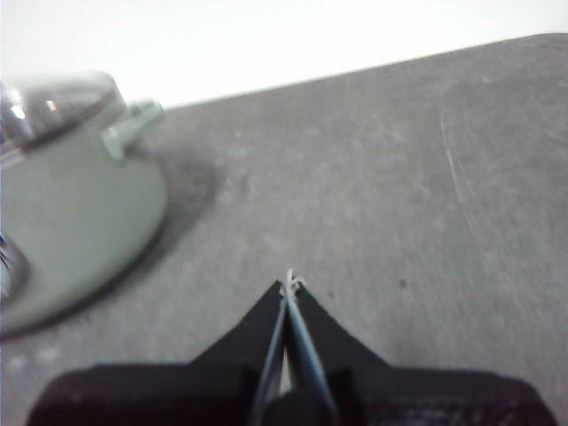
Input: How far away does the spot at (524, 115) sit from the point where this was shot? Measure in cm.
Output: roughly 45.3 cm
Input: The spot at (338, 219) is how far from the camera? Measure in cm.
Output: roughly 36.5 cm
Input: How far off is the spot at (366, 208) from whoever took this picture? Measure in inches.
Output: roughly 14.6 in
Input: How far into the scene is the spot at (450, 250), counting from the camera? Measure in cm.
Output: roughly 30.4 cm
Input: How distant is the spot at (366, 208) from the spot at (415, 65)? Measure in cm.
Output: roughly 41.6 cm
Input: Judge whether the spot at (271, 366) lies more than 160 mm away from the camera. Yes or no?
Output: no
